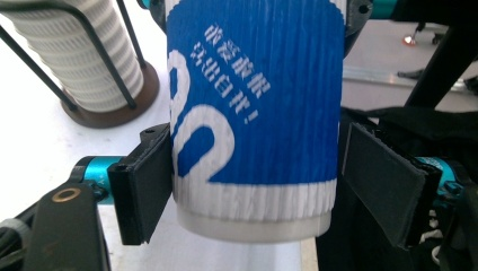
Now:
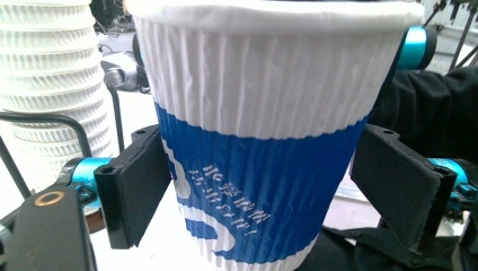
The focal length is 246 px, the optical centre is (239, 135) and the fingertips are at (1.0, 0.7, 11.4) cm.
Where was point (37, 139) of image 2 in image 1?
[44, 33]
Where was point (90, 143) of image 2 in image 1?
[100, 34]
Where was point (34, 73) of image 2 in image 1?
out of view
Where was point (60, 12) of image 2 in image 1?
out of view
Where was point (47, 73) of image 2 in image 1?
out of view
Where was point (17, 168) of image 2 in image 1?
[39, 67]
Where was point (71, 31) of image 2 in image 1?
out of view
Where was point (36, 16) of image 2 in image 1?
out of view
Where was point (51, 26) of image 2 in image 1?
out of view
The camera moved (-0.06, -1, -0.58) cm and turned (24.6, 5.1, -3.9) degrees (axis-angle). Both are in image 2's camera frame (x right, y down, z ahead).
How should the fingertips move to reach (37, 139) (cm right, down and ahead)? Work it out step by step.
In image 1: (44, 33)
Lens distortion: small, but there's too little parallax to triangulate reliably
Depth ≈ 19.2 cm
Right of the camera = (x − centre x) × depth ÷ focal length = (37 − 239) × 19.2 ÷ 246 = -15.8 cm
Down from the camera = (y − centre y) × depth ÷ focal length = (139 − 135) × 19.2 ÷ 246 = 0.3 cm
Offset = (right, down, depth) − fingertips = (-15.8, 0.3, 19.2) − (1.0, 0.7, 11.4) = (-16.8, -0.4, 7.8) cm
Is that point where the fingertips would close? no
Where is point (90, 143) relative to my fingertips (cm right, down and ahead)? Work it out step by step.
In image 1: (100, 34)
Lens distortion: small, but there's too little parallax to triangulate reliably
Depth ≈ 21.1 cm
Right of the camera = (x − centre x) × depth ÷ focal length = (90 − 239) × 21.1 ÷ 246 = -12.8 cm
Down from the camera = (y − centre y) × depth ÷ focal length = (143 − 135) × 21.1 ÷ 246 = 0.7 cm
Offset = (right, down, depth) − fingertips = (-12.8, 0.7, 21.1) − (1.0, 0.7, 11.4) = (-13.8, 0.0, 9.7) cm
Is that point where the fingertips would close? no
